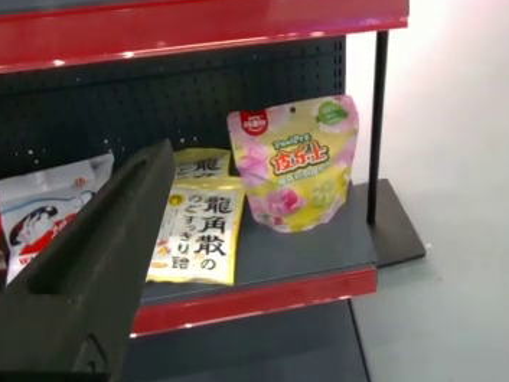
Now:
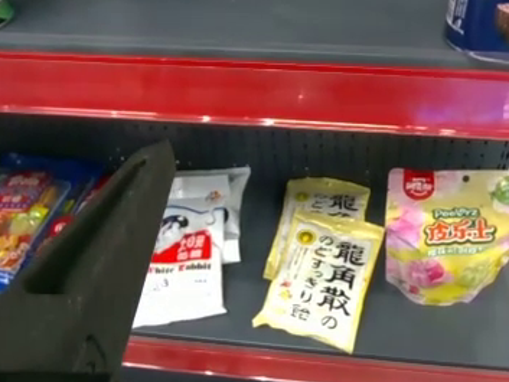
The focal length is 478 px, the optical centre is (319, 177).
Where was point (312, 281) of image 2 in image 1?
[186, 235]
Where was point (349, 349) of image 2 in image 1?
[230, 282]
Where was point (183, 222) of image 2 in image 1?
[52, 211]
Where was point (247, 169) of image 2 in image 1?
[110, 155]
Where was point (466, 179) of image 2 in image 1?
[293, 110]
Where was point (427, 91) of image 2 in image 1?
[204, 13]
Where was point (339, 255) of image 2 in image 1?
[209, 208]
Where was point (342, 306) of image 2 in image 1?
[217, 248]
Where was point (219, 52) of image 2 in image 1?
[24, 7]
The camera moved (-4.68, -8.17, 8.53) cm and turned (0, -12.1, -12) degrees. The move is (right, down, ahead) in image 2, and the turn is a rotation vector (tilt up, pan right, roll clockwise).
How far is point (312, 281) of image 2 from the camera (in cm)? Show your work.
Same point in image 1: (186, 235)
Lens distortion: small
Without the rotation = (186, 235) rotated by (0, 12.1, 12) degrees = (281, 215)
Shift in y = 215 - 281 = -66 px
Pixels from centre = 215 - 177 = 38 px
Depth = (focal length * move down - pixels from centre * move ahead) / shift = (478 * (-8.17) - 38 * 8.53) / (-66) = (-3905.26 - 324.14) / (-66) = -4229.4 / (-66) = 64.1 cm
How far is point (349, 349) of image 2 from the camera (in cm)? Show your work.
Same point in image 1: (230, 282)
Lens distortion: small
Without the rotation = (230, 282) rotated by (0, 12.1, 12) degrees = (312, 270)
Shift in y = 270 - 349 = -79 px
Pixels from centre = 270 - 177 = 93 px
Depth = (focal length * move down - pixels from centre * move ahead) / shift = (478 * (-8.17) - 93 * 8.53) / (-79) = (-3905.26 - 793.29) / (-79) = -4698.55 / (-79) = 59.5 cm
